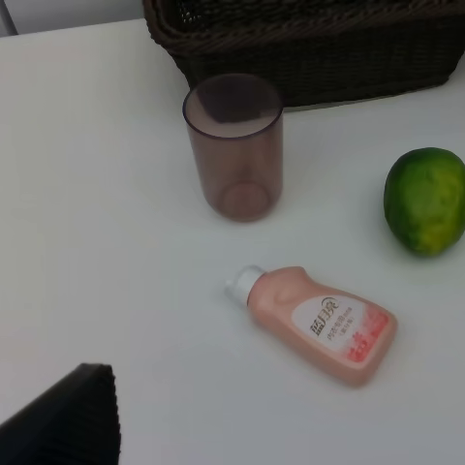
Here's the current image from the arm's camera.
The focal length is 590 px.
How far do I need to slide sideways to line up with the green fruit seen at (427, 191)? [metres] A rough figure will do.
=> Best guess: 0.09 metres right.
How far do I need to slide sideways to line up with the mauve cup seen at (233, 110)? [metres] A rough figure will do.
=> Best guess: 0.04 metres left.
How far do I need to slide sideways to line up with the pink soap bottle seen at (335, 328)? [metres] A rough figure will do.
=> Best guess: 0.03 metres right.
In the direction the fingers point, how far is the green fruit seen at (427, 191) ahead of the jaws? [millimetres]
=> 287 millimetres more.
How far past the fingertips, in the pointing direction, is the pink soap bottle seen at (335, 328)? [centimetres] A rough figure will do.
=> 22 centimetres in the pointing direction.
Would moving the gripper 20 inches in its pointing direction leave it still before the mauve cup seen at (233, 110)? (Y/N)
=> N.
